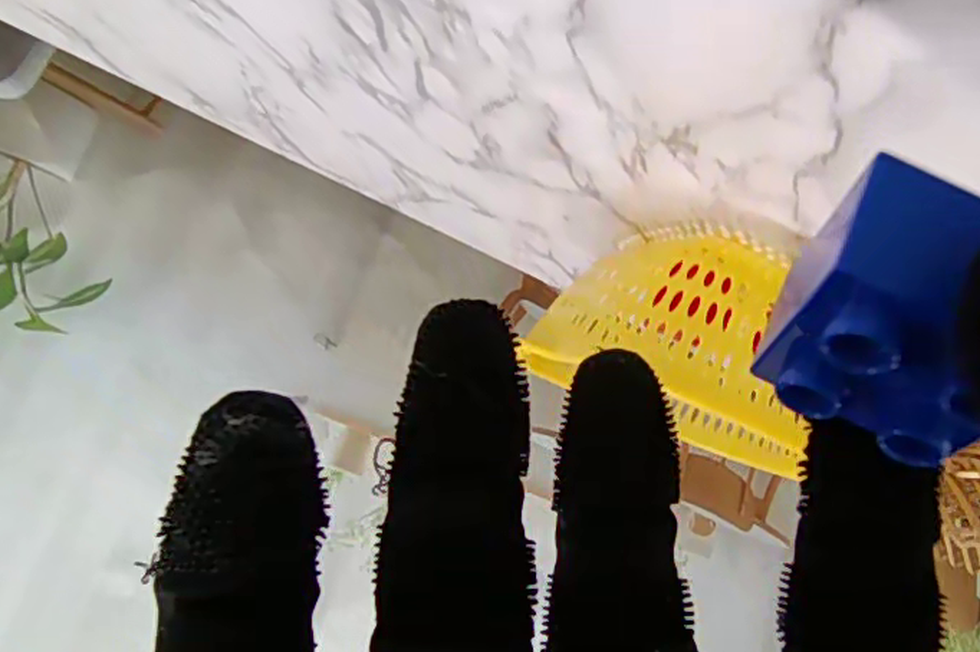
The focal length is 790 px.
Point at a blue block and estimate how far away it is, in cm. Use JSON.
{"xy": [857, 361], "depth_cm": 8.8}
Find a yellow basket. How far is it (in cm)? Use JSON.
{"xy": [671, 300], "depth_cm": 28.8}
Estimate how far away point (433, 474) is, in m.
0.101
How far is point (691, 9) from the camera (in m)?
0.175
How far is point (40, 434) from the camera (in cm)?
60.9
